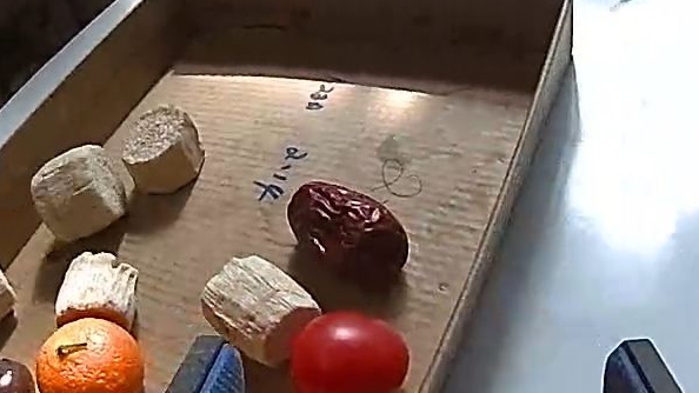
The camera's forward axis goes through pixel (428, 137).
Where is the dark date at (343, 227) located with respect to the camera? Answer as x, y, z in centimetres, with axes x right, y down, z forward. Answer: -2.3, 2.0, 21.8
